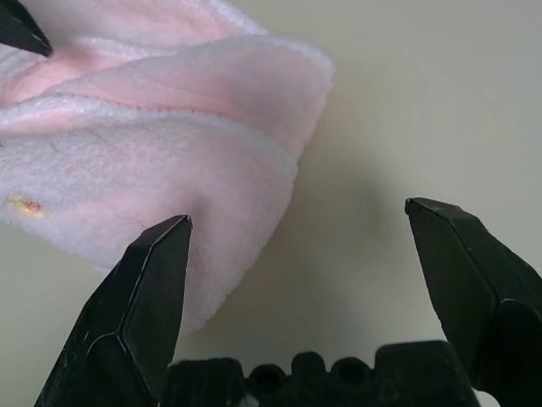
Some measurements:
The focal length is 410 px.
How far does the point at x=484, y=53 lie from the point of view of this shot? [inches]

~8.4 inches

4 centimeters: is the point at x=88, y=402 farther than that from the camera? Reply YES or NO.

YES

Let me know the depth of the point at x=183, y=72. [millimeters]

~186 millimeters

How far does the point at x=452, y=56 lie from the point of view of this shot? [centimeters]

~21.4 centimeters

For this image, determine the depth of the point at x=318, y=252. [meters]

~0.183 meters

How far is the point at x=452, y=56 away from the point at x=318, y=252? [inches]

~5.0 inches

